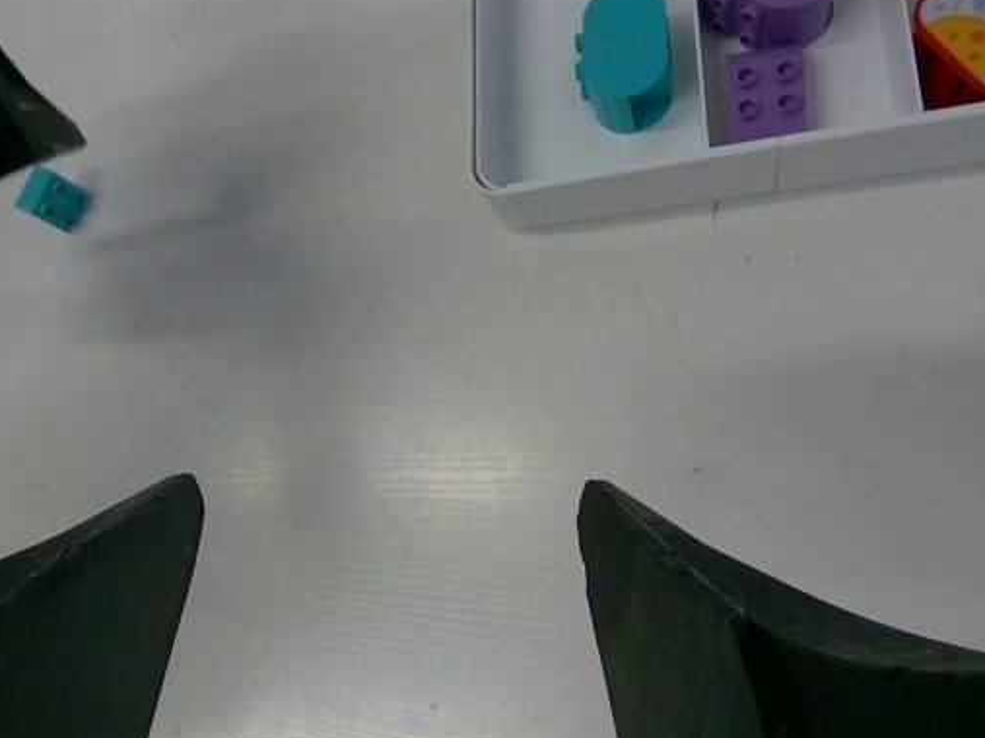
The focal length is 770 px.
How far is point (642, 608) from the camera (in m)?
0.107
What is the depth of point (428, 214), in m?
0.415
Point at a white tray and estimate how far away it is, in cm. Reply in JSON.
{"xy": [529, 100], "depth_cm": 40.3}
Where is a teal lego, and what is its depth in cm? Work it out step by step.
Position in the image: (624, 76)
Opposite edges: (579, 56), (671, 56)
Size in the image = 671 − 579 = 92 px
Real size ≈ 4.1 cm
Depth = focal length × real size ÷ size in the image = 770 × 4.1 ÷ 92 = 34.3 cm
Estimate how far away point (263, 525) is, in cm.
41.1
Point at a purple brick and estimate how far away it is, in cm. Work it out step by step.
Position in the image: (768, 105)
Opposite edges: (730, 97), (805, 92)
Size in the image = √((805 − 730)² + (97 − 92)²) = 75 px
Real size ≈ 3.1 cm
Depth = focal length × real size ÷ size in the image = 770 × 3.1 ÷ 75 = 31.8 cm
